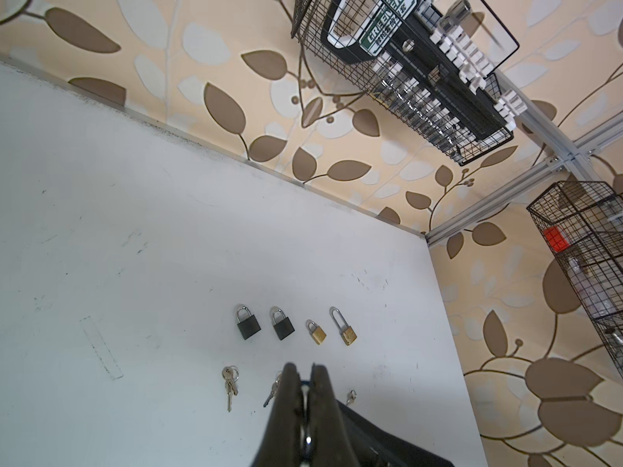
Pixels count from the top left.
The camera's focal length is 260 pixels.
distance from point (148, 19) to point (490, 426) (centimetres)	110
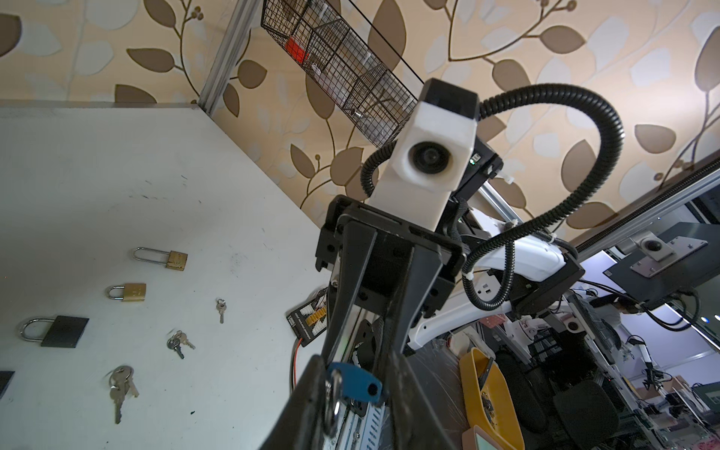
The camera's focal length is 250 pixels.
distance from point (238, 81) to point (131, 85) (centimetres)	26
